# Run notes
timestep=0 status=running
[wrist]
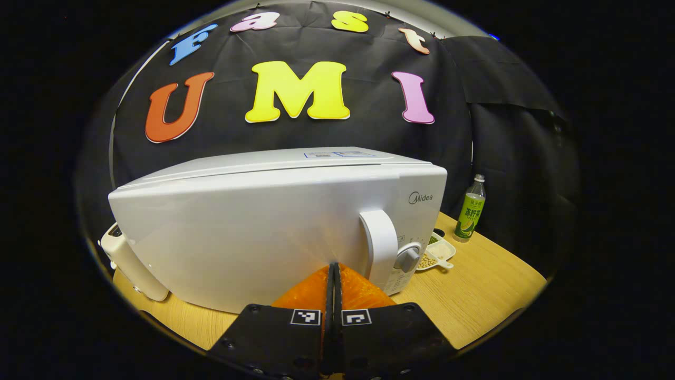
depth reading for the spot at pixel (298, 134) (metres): 0.48
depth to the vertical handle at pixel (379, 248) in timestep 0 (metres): 0.11
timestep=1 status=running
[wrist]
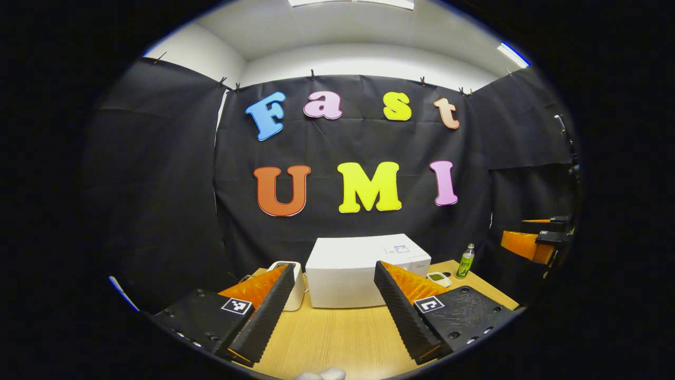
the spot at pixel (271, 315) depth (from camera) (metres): 0.07
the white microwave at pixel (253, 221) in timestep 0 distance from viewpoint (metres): 0.10
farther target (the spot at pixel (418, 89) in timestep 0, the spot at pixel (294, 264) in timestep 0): spot at pixel (418, 89) in timestep 0
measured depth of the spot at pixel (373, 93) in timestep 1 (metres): 0.85
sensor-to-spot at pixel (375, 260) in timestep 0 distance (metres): 0.11
